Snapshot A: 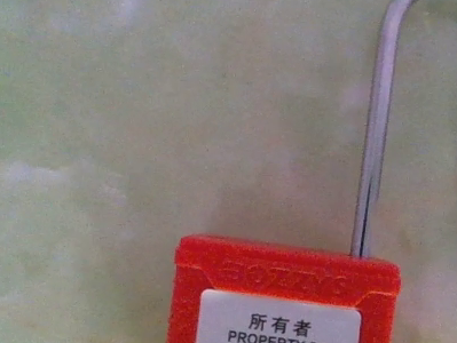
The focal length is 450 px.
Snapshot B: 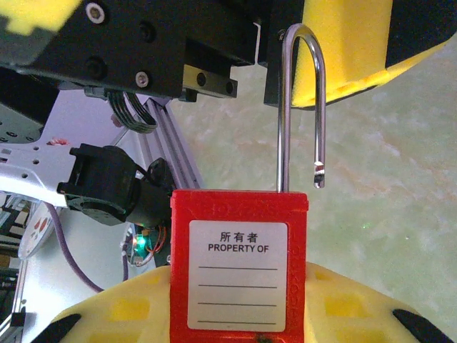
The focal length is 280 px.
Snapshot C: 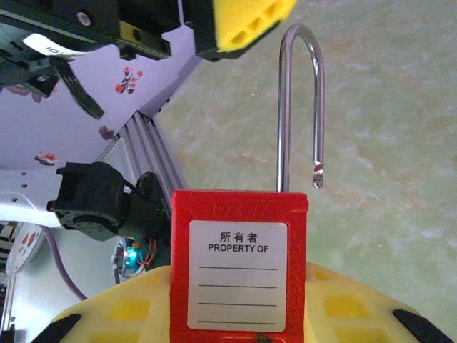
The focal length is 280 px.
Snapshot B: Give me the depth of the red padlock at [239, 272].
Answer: 7.5 cm.
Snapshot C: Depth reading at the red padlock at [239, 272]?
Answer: 7.5 cm.
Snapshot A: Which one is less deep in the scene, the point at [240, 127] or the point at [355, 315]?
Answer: The point at [355, 315].
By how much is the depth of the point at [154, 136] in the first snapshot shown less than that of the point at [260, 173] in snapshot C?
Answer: 25.3 cm.
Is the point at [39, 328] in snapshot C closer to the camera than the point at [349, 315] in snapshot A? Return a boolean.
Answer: False
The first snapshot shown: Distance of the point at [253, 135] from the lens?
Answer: 9.6 cm.
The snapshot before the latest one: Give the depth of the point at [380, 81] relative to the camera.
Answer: 11.4 cm.
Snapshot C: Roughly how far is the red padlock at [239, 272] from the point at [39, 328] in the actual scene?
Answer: 68.3 cm.
